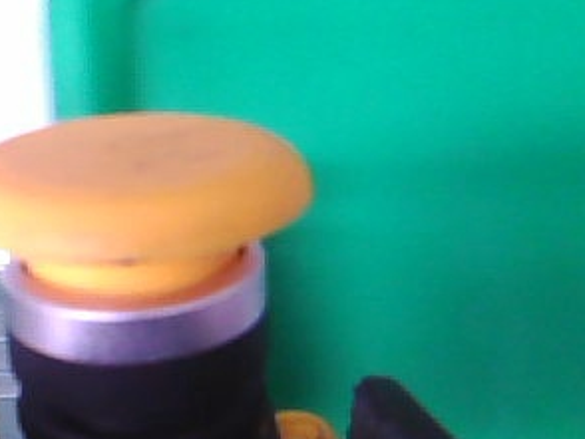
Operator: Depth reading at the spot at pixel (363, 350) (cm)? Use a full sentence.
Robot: The z-distance from the camera to the spot at pixel (363, 350) is 30.5 centimeters.
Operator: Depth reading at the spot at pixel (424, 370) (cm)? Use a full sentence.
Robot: The z-distance from the camera to the spot at pixel (424, 370) is 30.6 centimeters.
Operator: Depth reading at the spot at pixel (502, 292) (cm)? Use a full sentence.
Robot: The z-distance from the camera to the spot at pixel (502, 292) is 30.4 centimeters.
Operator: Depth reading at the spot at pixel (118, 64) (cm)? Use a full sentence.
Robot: The z-distance from the camera to the spot at pixel (118, 64) is 28.7 centimeters.
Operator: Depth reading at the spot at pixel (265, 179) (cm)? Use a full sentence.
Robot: The z-distance from the camera to the spot at pixel (265, 179) is 10.0 centimeters.
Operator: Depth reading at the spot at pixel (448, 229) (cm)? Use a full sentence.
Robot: The z-distance from the camera to the spot at pixel (448, 229) is 30.4 centimeters.
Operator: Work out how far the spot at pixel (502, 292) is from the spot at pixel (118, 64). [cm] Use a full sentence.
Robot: The spot at pixel (118, 64) lies at a distance from the spot at pixel (502, 292) of about 13.4 centimeters.
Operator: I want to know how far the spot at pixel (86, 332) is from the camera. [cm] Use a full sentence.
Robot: Relative to the camera, the spot at pixel (86, 332) sits at a depth of 9.0 centimeters.
